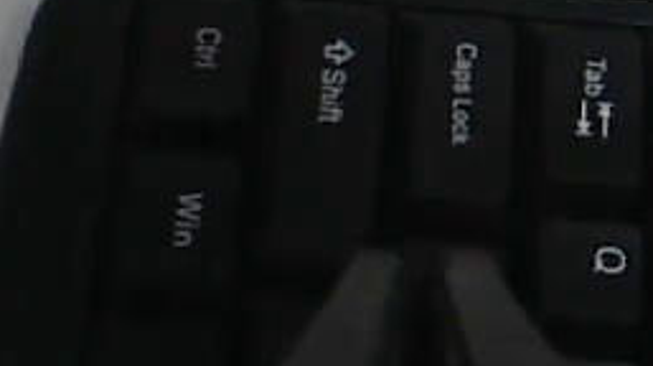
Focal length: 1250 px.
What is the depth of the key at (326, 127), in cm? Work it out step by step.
Real size ≈ 3.8 cm
Edge pixels: (317, 265), (335, 6)
Apparent size = sqrt((335 - 317)^2 + (265 - 6)^2) = 260 px
Distance from the camera = focal length * real size / apparent size = 1250 * 3.8 / 260 = 18.3 cm
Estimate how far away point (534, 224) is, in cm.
17.7
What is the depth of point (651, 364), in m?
0.173
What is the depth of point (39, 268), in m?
0.172
